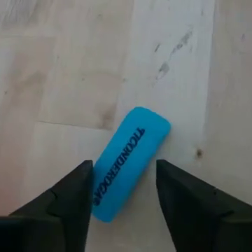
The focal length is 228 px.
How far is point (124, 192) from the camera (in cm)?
10.2
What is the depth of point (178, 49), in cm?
11.7
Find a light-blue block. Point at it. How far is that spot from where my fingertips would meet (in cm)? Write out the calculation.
Where the fingertips would meet: at (123, 168), depth ≈ 11.0 cm
Light-blue block: at (129, 164), depth ≈ 10.4 cm
Ahead = object depth − fingertip depth = 10.4 − 11.0 = -0.6 cm
Right of the fingertips ≈ 0.2 cm
Down from the fingertips ≈ -0.3 cm
Straight-line distance = √(ahead² + right² + down²) = √((-0.6)² + 0.2² + (-0.3)²) = 0.7 cm
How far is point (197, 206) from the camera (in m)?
0.068
